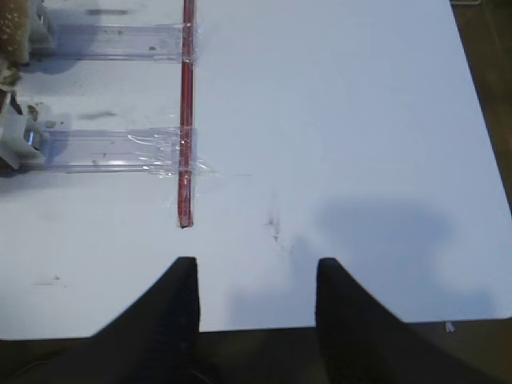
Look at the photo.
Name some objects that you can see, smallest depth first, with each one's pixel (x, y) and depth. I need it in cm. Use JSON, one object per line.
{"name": "dark red stick", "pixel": [185, 178], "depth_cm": 31.7}
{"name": "clear plastic strip", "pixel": [150, 150], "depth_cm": 32.3}
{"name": "clear plastic strip", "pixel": [163, 42], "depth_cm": 36.0}

